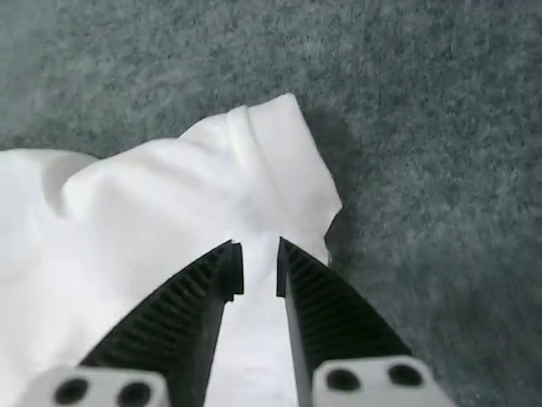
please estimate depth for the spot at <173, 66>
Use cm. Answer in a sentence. The camera sees the spot at <173, 66> at a depth of 17.2 centimeters.
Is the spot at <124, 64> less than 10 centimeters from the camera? Nope
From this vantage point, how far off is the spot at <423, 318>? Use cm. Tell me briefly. The spot at <423, 318> sits 17.7 centimeters from the camera.
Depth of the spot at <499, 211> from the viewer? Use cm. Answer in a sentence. The spot at <499, 211> has a depth from the camera of 16.6 centimeters.
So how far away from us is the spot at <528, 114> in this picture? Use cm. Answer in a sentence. The spot at <528, 114> lies at roughly 15.9 centimeters from the camera.
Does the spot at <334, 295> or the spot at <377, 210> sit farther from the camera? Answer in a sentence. Measured from the camera, the farther of the spot at <334, 295> and the spot at <377, 210> is the spot at <377, 210>.
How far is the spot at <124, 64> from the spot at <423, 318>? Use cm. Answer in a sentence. distance from the spot at <124, 64> to the spot at <423, 318> is roughly 17.9 centimeters
